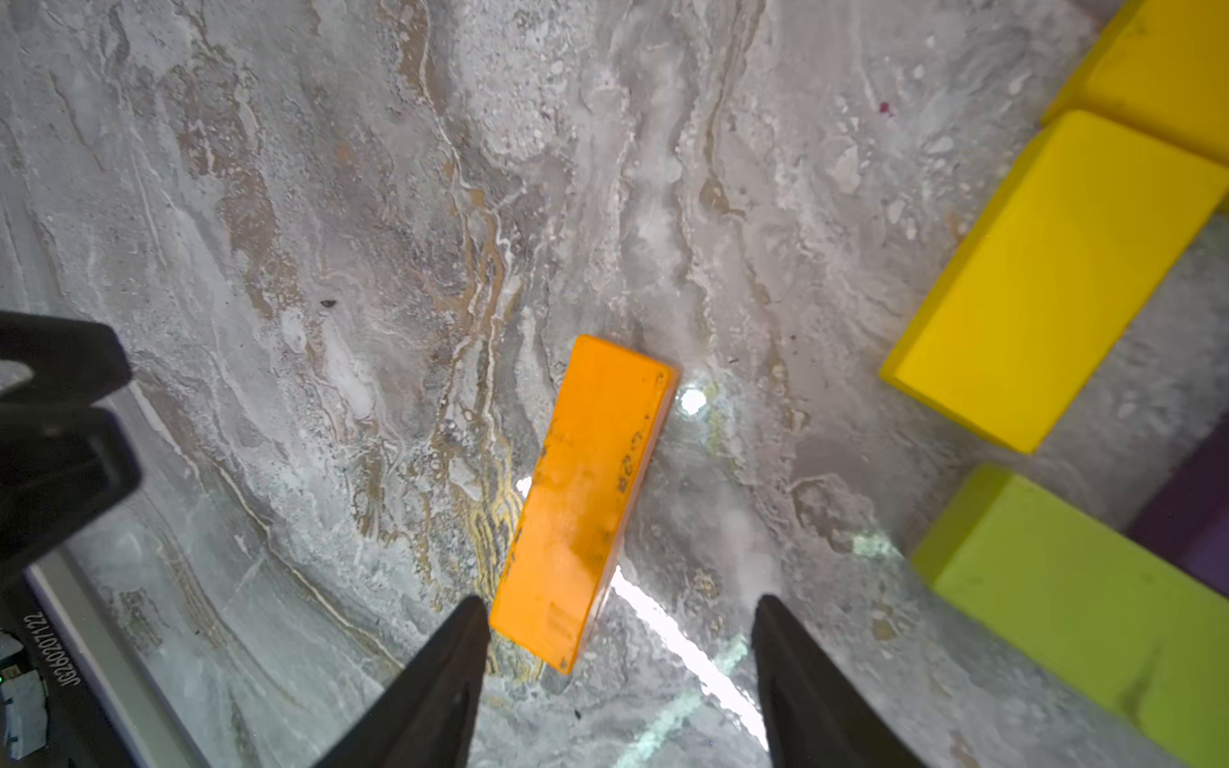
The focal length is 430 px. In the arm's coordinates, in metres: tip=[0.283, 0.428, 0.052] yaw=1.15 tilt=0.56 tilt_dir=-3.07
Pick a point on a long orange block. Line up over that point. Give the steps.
Long orange block: pixel (584, 498)
Going straight down, the gripper lands at: (651, 561)
Gap right in the image ≈ -0.016 m
Gap up in the image ≈ 0.020 m
Image right, in the arm's axes = (cos(yaw), sin(yaw)) = (cos(1.15), sin(1.15)) = (0.408, 0.913)
Image up, in the arm's axes = (-sin(yaw), cos(yaw)) = (-0.913, 0.408)
Move = gap right · image right + gap up · image up = -0.016 · (0.408, 0.913) + 0.020 · (-0.913, 0.408) = (-0.025, -0.006) m
Goal = tip + move = (0.283, 0.428) + (-0.025, -0.006) = (0.258, 0.422) m
Length of the move = √((-0.025)² + (-0.006)²) = 0.026 m
Lined up already (within 0.02 m)? 0.026 ≥ 0.02, so no
